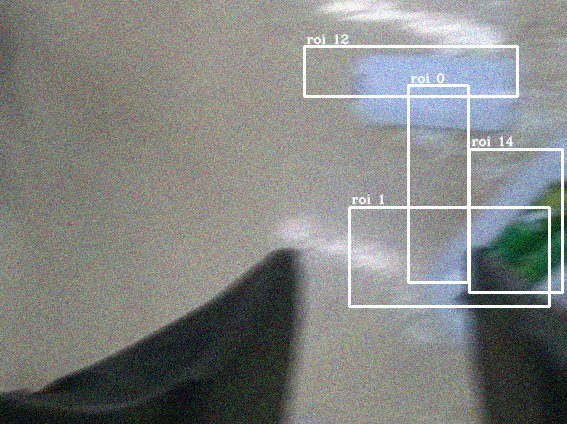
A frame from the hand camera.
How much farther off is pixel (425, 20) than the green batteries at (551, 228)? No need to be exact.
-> 0.04 m.
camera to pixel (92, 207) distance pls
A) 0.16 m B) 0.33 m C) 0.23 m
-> B
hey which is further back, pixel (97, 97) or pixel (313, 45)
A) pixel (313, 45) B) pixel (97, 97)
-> B
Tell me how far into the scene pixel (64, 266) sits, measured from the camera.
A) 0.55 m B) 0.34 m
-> B
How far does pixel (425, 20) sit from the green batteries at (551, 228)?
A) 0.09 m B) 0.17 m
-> A
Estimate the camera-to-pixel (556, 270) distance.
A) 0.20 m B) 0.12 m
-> A
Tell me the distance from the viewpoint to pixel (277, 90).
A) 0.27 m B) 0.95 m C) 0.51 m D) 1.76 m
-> A
